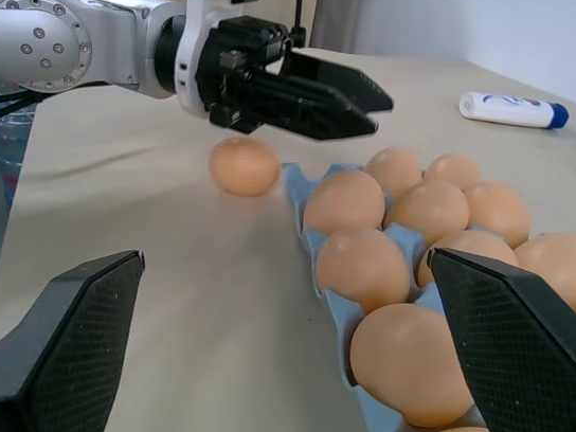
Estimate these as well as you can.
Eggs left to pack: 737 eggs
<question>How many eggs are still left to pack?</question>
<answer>There are 737 eggs left to pack.</answer>
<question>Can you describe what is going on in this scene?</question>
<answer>A robot arm with a black gripper reaches over a pale table, where brown eggs sit in a blue tray and one more egg lies outside it. A white tube with a blue end lies further back, and the dark jaws of another gripper show in the foreground.</answer>
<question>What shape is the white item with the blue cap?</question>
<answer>It is a long, rounded tube shape, like a small bottle lying on its side.</answer>
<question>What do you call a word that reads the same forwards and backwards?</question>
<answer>It is called a palindrome.</answer>
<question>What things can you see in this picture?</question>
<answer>I can see brown eggs, a blue egg tray, a robot arm with a black gripper, a white tube with a blue cap, a pale table and two dark gripper jaws at the front.</answer>
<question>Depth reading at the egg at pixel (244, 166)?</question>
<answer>approx. 11.4 inches</answer>
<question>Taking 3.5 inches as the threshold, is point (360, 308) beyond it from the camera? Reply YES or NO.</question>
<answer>YES</answer>
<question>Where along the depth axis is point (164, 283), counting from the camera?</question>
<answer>approx. 8.7 inches</answer>
